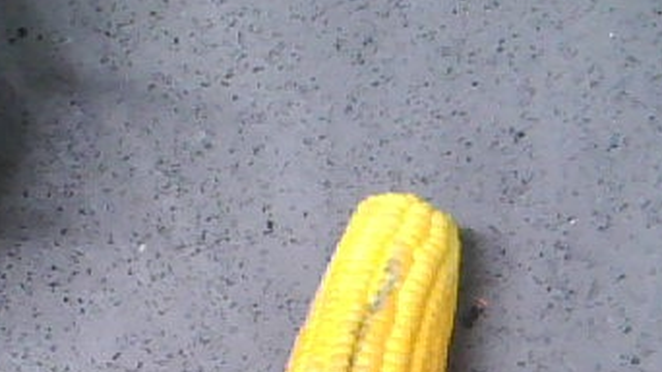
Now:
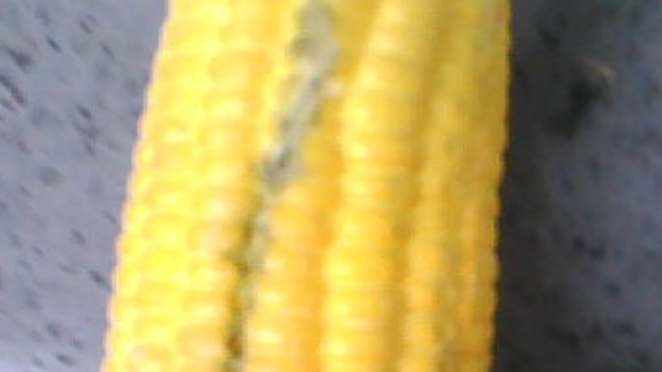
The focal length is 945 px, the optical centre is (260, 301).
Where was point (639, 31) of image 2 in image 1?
[498, 289]
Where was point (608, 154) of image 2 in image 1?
[486, 335]
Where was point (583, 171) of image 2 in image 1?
[475, 341]
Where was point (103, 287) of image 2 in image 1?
out of view
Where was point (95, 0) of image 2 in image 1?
[265, 261]
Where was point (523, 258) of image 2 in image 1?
out of view
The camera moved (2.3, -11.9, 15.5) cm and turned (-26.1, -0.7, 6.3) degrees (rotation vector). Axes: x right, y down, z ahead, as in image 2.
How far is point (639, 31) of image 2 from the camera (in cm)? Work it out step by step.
Match in image 1: (498, 289)
Lens distortion: small
Corrected for the turn = (498, 289) rotated by (26.1, 0.7, -6.3) degrees = (513, -209)
Disparity in y = -209 - 31 = -240 px
Pixels from centre = -209 - 301 = -510 px
Depth = (focal length * move down - pixels from centre * move ahead) / disparity = (945 * (-11.9) - (-510) * 15.5) / (-240) = (-11245.5 - (-7905)) / (-240) = -3340.5 / (-240) = 13.9 cm
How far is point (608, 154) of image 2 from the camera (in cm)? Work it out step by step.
Match in image 1: (486, 335)
Lens distortion: small
Corrected for the turn = (486, 335) rotated by (26.1, 0.7, -6.3) degrees = (499, -150)
Disparity in y = -150 - 154 = -304 px
Pixels from centre = -150 - 301 = -451 px
Depth = (focal length * move down - pixels from centre * move ahead) / disparity = (945 * (-11.9) - (-451) * 15.5) / (-304) = (-11245.5 - (-6990.5)) / (-304) = -4255 / (-304) = 14.0 cm
